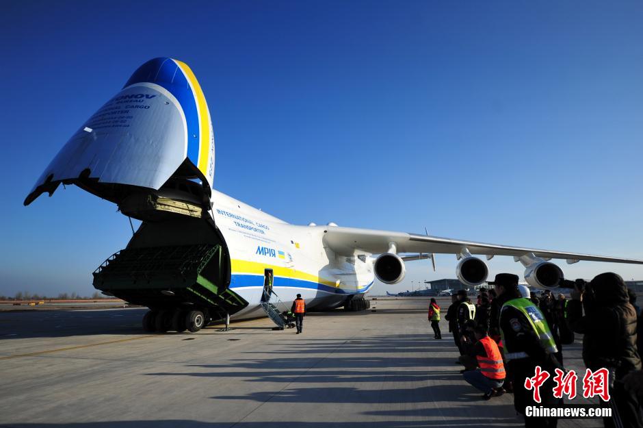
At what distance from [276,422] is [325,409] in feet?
1.93

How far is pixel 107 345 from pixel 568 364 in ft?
29.3

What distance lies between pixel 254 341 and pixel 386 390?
517 cm

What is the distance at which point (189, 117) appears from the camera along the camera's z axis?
28.6 feet

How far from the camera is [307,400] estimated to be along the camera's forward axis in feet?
13.8

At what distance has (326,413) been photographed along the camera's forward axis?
3.72 meters

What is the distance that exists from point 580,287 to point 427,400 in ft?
6.51

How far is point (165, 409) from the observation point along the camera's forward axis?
3.85 metres

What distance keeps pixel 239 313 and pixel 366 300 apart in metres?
14.0

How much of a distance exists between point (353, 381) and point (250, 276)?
7193mm

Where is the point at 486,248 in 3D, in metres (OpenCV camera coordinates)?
(7.26, 1.53, 17.19)

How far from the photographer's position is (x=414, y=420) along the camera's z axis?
3527mm

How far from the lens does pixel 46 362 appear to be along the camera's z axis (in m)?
6.54

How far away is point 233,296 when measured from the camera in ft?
36.9

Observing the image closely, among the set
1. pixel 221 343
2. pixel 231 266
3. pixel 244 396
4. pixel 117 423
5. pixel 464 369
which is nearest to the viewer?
pixel 117 423

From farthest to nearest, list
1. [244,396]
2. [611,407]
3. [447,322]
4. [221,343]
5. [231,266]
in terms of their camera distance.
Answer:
1. [447,322]
2. [231,266]
3. [221,343]
4. [244,396]
5. [611,407]

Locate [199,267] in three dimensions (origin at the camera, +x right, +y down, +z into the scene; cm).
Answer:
(-311, 136, 997)

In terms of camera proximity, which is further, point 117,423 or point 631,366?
point 117,423

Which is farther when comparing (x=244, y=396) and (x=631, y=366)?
(x=244, y=396)

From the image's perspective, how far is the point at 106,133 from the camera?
8.10 metres

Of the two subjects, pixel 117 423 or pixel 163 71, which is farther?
pixel 163 71

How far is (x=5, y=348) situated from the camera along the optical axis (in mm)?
8391

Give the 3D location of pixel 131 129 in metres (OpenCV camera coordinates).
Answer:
(-3.94, -1.76, 8.12)
